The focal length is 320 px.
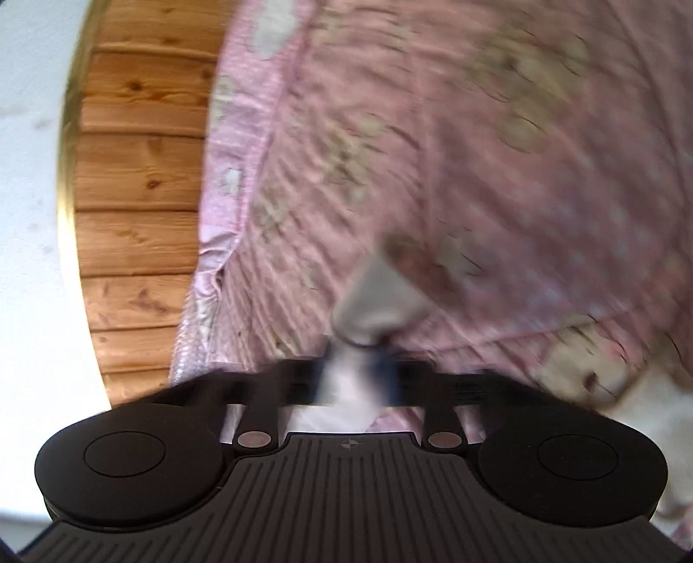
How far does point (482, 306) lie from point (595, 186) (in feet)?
0.22

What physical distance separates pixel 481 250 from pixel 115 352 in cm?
50.6

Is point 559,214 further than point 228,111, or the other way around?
point 228,111

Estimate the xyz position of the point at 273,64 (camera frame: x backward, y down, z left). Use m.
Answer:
(-0.241, -0.190, 0.073)

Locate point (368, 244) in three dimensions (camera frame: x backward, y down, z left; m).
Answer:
(-0.181, -0.017, -0.008)

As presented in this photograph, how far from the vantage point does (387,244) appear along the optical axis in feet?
0.55

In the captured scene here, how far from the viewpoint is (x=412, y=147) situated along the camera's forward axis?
0.15 metres

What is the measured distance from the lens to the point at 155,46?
22.4 cm

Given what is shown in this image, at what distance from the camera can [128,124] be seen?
25.7 centimetres

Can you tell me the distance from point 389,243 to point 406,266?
0.02 m

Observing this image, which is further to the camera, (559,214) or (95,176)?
(95,176)

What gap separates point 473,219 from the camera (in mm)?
128

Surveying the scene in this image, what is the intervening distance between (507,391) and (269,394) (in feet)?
0.20

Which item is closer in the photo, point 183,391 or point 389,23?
point 183,391

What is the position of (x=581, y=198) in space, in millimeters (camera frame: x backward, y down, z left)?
(-90, -27, -79)

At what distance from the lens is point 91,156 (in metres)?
0.25

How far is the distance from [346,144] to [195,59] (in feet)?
0.76

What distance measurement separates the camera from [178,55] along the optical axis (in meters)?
0.24

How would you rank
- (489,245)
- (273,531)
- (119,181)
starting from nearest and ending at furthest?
(273,531), (489,245), (119,181)

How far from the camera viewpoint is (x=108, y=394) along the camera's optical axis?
1.334 ft

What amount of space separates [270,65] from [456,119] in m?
0.20

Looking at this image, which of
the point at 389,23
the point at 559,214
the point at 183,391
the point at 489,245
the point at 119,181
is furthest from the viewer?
the point at 119,181

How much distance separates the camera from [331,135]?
0.670ft
